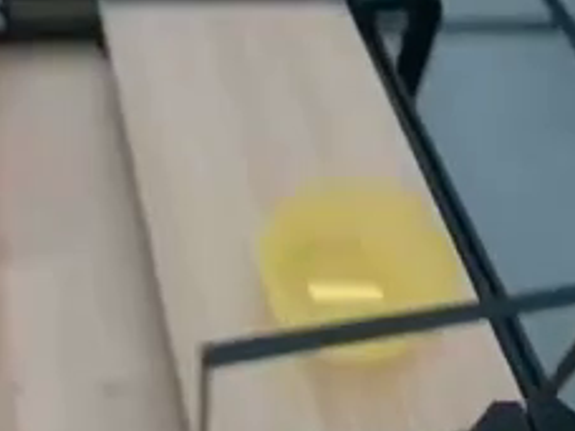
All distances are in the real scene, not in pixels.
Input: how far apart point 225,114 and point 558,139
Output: 157.7 centimeters
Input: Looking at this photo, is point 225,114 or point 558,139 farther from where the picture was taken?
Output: Point 558,139
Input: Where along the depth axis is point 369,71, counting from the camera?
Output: 66.0 centimeters
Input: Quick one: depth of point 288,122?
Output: 61.1 centimeters
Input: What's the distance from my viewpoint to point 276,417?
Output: 45.5 centimeters
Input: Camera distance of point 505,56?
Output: 218.8 centimeters
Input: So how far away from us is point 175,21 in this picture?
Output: 66.6 centimeters
